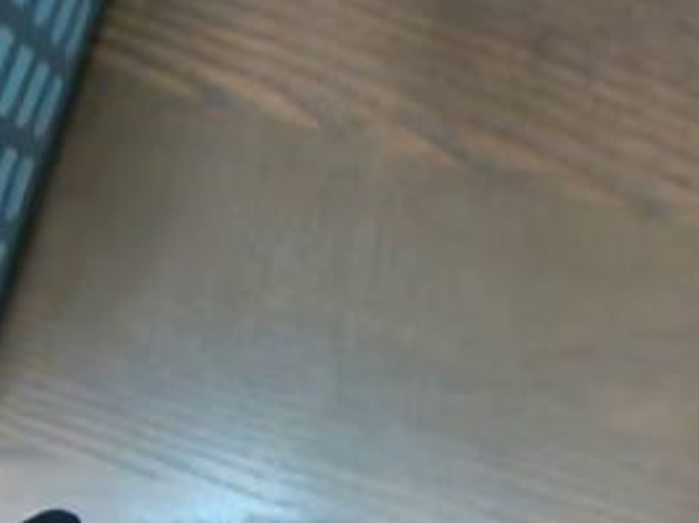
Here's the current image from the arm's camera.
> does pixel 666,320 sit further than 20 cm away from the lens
Yes.
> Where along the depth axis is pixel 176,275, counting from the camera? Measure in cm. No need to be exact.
43 cm.
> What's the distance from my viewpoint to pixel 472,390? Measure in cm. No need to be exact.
42 cm.
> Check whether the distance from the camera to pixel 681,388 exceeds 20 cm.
Yes.
